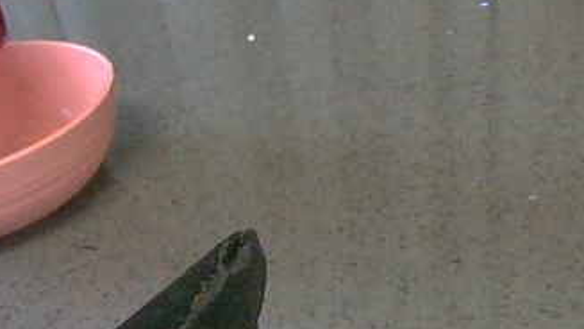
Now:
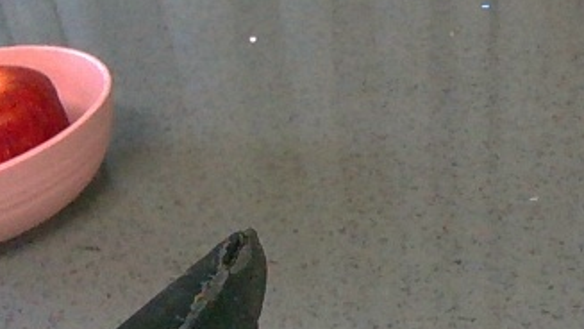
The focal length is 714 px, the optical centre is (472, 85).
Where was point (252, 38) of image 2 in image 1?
[251, 36]
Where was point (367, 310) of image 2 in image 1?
[364, 309]
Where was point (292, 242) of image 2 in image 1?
[289, 241]
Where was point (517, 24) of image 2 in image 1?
[515, 22]
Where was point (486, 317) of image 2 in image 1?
[484, 316]
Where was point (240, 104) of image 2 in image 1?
[238, 103]
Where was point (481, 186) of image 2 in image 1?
[479, 185]
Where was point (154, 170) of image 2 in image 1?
[152, 169]
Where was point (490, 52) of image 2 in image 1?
[488, 51]
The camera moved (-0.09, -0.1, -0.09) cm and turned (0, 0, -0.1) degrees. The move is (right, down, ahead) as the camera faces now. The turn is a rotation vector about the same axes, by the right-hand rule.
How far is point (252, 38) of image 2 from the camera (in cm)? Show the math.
Same point in image 1: (251, 36)
Lens distortion: small
With the camera's turn undone = (251, 36) rotated by (0, 0, 0.1) degrees = (251, 36)
Shift in y = 36 - 38 = -2 px, too small to triangulate
Depth by eye ~ 51.7 cm
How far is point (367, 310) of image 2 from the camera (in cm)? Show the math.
Same point in image 1: (364, 309)
Lens distortion: small
With the camera's turn undone = (364, 309) rotated by (0, 0, 0.1) degrees = (364, 309)
Shift in x = 364 - 367 = -3 px, too small to triangulate
Depth by eye ~ 29.4 cm
